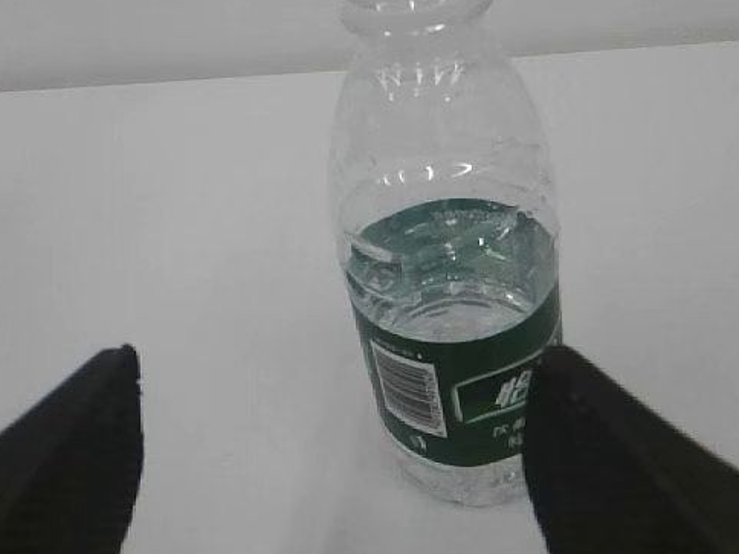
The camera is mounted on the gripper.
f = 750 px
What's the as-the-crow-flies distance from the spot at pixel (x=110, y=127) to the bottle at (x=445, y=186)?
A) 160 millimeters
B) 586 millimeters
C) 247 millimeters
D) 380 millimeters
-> D
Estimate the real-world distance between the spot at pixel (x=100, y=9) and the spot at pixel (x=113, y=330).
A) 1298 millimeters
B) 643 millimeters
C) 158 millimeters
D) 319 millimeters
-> D
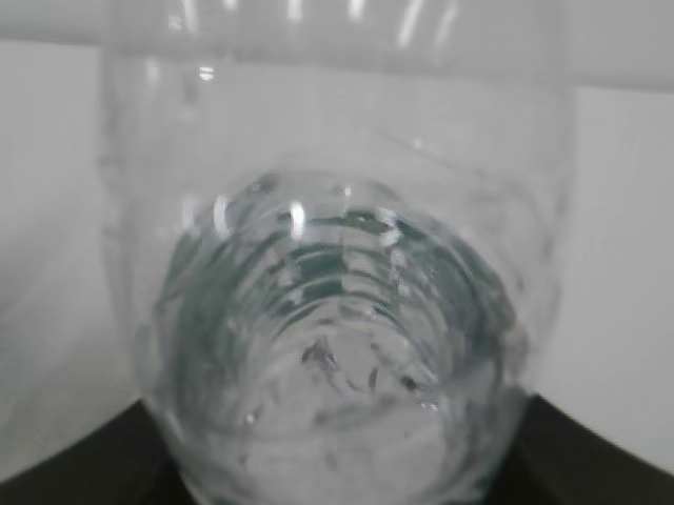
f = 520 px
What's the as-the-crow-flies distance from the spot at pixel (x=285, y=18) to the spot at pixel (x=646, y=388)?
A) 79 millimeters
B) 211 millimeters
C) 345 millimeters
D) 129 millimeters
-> C
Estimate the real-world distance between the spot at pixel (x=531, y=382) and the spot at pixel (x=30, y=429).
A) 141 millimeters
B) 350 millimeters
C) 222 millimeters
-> C
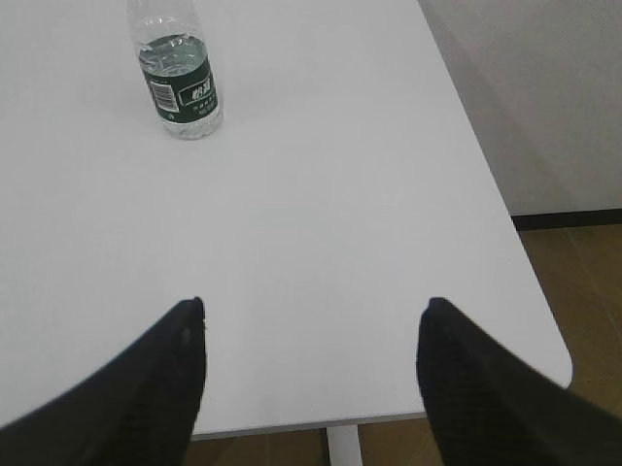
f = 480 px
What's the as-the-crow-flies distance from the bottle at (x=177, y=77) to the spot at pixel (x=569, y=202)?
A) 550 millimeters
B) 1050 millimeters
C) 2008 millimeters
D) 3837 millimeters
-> B
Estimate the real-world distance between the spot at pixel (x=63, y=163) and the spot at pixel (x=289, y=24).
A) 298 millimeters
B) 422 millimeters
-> A
